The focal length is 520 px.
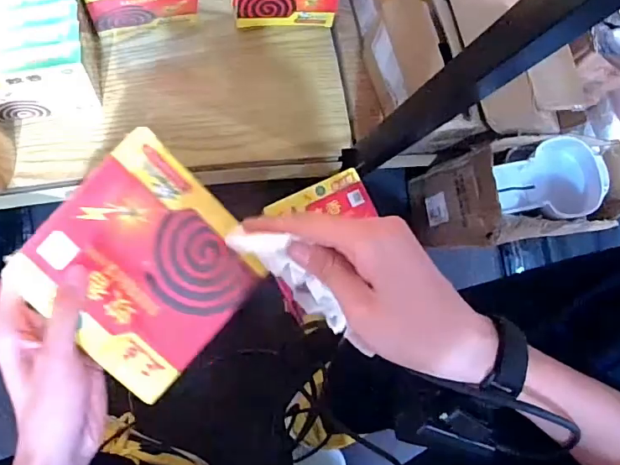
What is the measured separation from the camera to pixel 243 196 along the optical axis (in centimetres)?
67.7

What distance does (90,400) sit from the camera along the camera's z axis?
0.295 meters

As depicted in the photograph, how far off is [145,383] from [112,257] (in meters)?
0.087

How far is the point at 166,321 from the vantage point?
32.9cm

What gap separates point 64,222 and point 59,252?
0.065 feet

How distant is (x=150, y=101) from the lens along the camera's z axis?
62.2cm

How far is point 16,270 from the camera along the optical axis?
11.02 inches

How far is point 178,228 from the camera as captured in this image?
0.333m

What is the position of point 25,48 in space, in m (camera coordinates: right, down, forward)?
(-0.283, -0.201, 0.454)

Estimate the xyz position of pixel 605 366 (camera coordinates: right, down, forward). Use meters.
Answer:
(0.239, 0.095, 0.350)

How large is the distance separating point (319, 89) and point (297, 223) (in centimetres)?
39.8

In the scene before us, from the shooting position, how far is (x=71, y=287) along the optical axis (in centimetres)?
29.1

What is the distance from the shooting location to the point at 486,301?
0.549 metres

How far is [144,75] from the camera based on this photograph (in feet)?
2.032

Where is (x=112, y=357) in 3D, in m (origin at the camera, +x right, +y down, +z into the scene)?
(-0.125, 0.080, 0.306)
